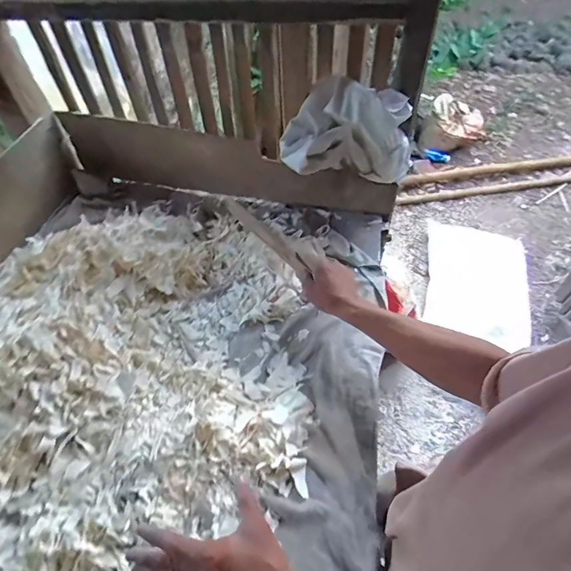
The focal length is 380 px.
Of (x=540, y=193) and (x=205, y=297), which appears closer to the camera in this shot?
(x=205, y=297)

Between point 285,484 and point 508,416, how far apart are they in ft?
1.10

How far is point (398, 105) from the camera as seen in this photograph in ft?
2.03

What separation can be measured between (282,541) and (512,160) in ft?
6.95

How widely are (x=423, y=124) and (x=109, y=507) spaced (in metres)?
2.18

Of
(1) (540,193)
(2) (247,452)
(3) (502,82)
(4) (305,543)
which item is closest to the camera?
(4) (305,543)

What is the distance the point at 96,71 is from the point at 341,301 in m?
0.70

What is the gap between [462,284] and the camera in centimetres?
176.5

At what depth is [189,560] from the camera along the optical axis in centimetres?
37.3

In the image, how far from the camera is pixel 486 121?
6.562ft

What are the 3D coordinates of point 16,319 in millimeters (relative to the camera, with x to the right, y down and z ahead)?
(-400, 51, 560)

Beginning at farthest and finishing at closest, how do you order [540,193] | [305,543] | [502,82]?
[502,82] → [540,193] → [305,543]

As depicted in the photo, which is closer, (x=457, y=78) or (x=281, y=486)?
(x=281, y=486)

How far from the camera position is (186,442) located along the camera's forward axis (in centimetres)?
52.0

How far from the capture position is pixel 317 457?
0.53 metres

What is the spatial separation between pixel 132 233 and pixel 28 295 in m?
0.22

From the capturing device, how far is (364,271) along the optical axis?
724mm

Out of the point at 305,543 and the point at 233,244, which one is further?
the point at 233,244

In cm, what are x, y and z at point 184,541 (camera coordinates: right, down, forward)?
(-10.2, 25.7, 37.8)

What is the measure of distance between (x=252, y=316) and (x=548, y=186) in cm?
180.6

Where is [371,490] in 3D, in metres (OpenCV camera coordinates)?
(0.114, 0.271, 0.496)

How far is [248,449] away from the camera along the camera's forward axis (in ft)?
1.72

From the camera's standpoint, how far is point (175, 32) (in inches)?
26.94
